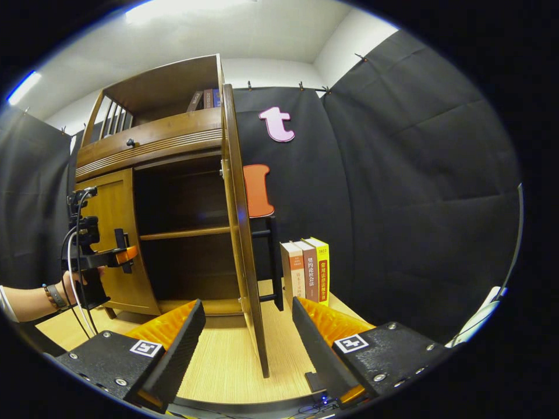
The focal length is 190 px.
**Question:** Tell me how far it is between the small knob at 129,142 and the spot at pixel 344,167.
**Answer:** 113.7 centimetres

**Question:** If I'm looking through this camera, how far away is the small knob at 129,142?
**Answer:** 39.2 centimetres

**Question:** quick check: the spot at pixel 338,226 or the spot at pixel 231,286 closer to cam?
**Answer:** The spot at pixel 231,286

